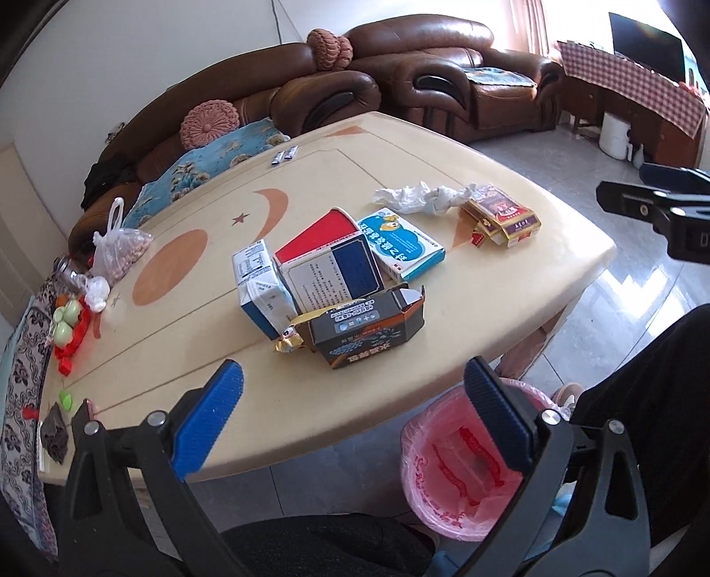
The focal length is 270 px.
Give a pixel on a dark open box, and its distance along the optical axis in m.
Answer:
[368,331], 0.202 m

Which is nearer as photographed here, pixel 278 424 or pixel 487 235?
pixel 278 424

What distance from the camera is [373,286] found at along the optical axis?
269mm

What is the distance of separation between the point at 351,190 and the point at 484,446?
1.961 ft

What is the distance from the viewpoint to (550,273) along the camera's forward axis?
243 millimetres

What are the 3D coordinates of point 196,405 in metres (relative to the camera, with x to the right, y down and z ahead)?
(-0.053, 0.040, 0.074)

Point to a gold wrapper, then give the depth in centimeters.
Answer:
(291,342), 23.8 centimeters

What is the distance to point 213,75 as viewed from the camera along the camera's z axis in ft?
3.709

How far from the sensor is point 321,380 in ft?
0.768

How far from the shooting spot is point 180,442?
0.189 feet

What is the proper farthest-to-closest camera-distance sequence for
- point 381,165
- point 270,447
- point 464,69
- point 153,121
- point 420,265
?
point 464,69 → point 153,121 → point 381,165 → point 420,265 → point 270,447

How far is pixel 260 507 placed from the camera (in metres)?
0.512

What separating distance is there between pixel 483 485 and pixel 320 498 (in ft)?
1.275

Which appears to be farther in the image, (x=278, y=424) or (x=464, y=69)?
(x=464, y=69)

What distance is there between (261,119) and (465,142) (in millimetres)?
1207

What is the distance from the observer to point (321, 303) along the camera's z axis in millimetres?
264

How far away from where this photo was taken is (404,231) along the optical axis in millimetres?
301

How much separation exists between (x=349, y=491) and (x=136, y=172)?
1993 mm

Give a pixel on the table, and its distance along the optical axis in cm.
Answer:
(510,284), 24.8 cm

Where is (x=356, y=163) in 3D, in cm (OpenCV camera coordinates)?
(0.2, -24.0, 50.0)
